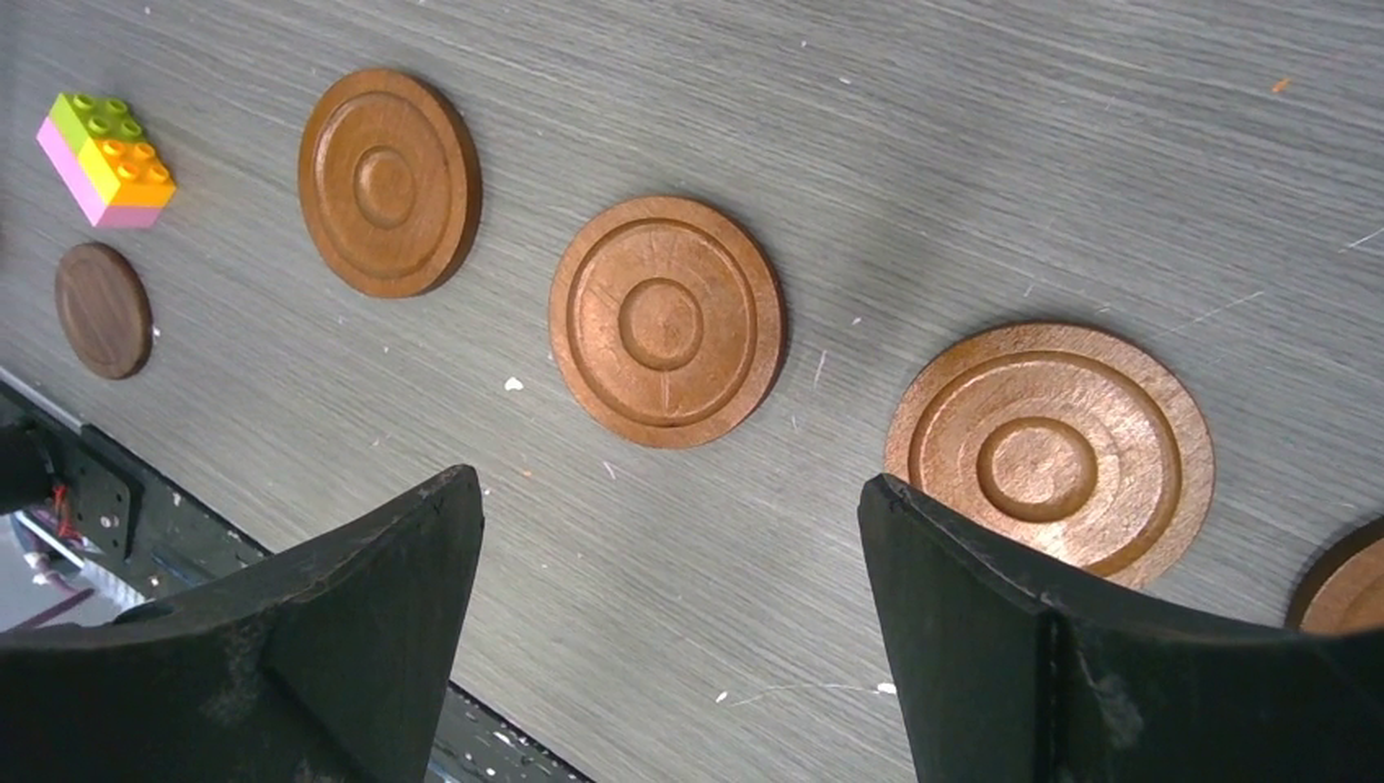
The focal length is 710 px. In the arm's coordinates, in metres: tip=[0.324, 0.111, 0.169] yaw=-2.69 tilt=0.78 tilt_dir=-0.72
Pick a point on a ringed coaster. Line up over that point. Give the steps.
Ringed coaster: at (1050, 436)
Going straight down, the gripper lands at: (813, 382)
Gap right in the picture ≈ 0.090 m
Gap up in the picture ≈ -0.015 m
Picture right, in the arm's axes = (cos(yaw), sin(yaw)) = (cos(-2.69), sin(-2.69)) = (-0.900, -0.436)
Picture up, in the arm's axes = (-sin(yaw), cos(yaw)) = (0.436, -0.900)
Move = gap right × picture right + gap up × picture up = 0.090 × (-0.900, -0.436) + (-0.015) × (0.436, -0.900) = (-0.088, -0.026) m
New position = tip + move = (0.324, 0.111) + (-0.088, -0.026) = (0.236, 0.085) m
Distance to move = √((-0.088)² + (-0.026)²) = 0.092 m
Lined up to begin with (within 0.02 m)? 0.092 ≥ 0.02, so no
